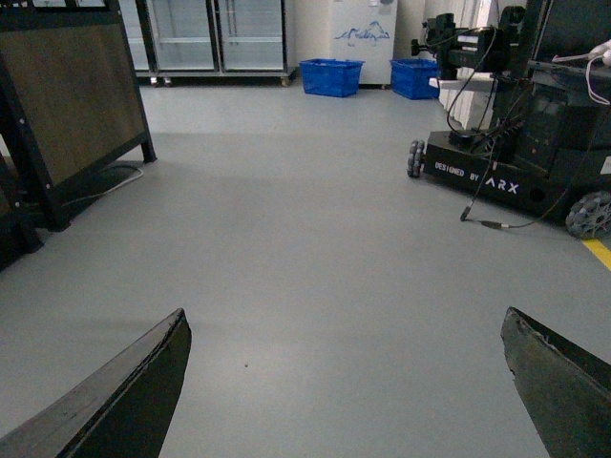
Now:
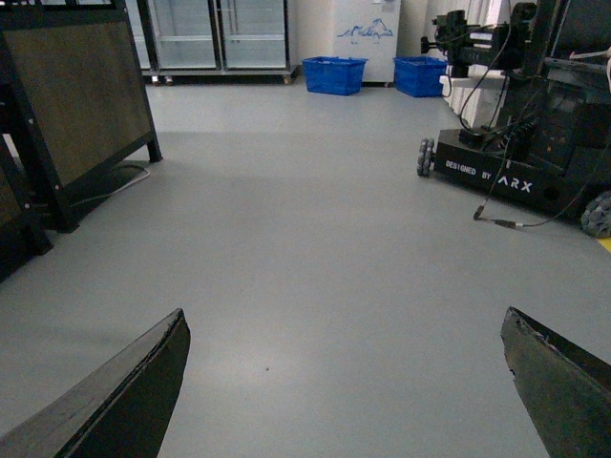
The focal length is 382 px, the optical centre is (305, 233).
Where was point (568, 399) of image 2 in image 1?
on the gripper
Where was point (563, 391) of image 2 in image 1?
on the gripper
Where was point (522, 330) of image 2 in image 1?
on the gripper
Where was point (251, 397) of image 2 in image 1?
[242, 393]
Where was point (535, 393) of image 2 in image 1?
on the gripper
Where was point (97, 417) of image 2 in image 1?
on the gripper
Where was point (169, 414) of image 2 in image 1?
on the gripper
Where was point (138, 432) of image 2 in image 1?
on the gripper
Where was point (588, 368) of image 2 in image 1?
on the gripper
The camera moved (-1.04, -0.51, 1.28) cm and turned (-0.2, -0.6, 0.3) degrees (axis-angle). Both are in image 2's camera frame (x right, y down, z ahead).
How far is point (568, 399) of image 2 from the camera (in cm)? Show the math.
Match in image 1: it moves with the camera, so can't triangulate
Estimated depth ≈ 7.7 cm
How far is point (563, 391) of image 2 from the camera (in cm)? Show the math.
Match in image 1: it moves with the camera, so can't triangulate
Estimated depth ≈ 7.8 cm
